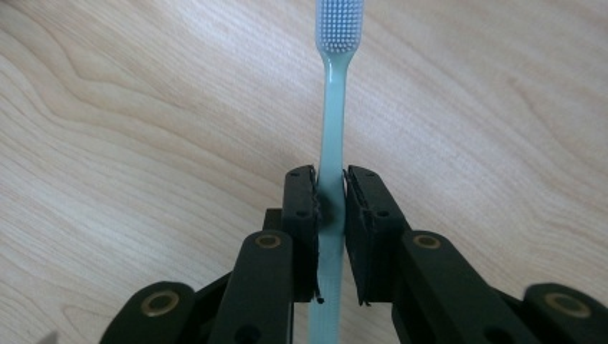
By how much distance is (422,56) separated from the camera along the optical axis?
0.149 m

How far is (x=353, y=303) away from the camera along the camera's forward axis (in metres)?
0.159

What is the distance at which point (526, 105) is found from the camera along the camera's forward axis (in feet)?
0.481

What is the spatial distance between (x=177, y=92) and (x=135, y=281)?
0.341 feet

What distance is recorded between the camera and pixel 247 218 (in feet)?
0.528

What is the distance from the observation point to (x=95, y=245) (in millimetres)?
168

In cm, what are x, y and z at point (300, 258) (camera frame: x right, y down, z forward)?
(-0.1, 2.2, 7.8)

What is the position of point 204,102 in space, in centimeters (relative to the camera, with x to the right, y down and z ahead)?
(-5.1, -3.5, 15.9)

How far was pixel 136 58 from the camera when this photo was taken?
0.527 feet

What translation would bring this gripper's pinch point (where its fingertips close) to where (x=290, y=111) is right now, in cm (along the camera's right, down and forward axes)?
(-1.5, -3.7, 4.4)

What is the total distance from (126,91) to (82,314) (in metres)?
0.125

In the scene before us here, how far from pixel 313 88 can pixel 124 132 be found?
0.335ft

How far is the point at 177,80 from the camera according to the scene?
16.0 centimetres

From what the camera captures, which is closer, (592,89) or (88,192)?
(592,89)

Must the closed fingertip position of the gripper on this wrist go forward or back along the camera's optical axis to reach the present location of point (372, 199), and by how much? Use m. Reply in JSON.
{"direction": "back", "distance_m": 0.029}

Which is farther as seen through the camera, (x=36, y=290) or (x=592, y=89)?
(x=36, y=290)

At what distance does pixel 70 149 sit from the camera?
6.55 inches

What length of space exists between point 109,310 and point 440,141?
0.197m

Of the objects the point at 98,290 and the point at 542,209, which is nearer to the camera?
the point at 542,209

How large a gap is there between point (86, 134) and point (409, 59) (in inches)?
6.73

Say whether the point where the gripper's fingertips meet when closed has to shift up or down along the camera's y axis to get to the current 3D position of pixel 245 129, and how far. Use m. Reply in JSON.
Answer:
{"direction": "up", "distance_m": 0.028}

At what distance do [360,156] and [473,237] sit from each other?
6.8 centimetres

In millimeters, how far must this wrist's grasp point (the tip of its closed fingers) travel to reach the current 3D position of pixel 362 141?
51

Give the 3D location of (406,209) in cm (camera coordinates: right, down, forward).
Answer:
(5.1, 1.9, 15.4)

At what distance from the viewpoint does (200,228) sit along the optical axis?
0.536 feet
